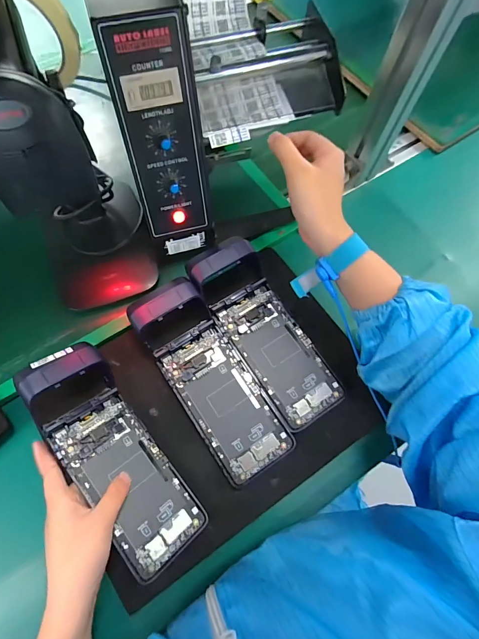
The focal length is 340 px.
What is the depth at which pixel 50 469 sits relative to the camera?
29.8 cm

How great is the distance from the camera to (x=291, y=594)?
22.7cm

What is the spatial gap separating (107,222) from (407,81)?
367 millimetres

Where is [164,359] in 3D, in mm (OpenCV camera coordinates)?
(-84, 45, 377)

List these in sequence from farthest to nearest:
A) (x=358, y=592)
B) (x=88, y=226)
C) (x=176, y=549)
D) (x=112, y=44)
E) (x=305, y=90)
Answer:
(x=88, y=226) → (x=305, y=90) → (x=176, y=549) → (x=112, y=44) → (x=358, y=592)

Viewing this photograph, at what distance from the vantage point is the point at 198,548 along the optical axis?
1.078 ft

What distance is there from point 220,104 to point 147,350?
0.263m

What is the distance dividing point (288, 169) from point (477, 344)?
0.744 ft

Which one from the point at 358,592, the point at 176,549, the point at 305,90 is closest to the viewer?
the point at 358,592

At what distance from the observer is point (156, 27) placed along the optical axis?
0.870 ft

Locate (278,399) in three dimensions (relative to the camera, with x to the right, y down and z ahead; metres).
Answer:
(0.042, 0.087, 0.372)

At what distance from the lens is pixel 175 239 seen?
0.383 meters

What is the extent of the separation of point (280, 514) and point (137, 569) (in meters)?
0.157

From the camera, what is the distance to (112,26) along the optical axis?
0.259 meters

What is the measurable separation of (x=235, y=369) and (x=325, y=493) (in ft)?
0.547

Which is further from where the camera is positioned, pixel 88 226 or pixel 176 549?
pixel 88 226

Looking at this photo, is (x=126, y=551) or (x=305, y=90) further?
(x=305, y=90)

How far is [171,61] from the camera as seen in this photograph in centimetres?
28.2

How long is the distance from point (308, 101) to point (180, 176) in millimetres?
148

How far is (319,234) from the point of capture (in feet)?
1.079

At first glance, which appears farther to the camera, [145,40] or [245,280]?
[245,280]

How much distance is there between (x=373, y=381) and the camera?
0.350m

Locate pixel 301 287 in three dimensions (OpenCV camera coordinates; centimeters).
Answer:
(6.5, -3.3, 36.7)
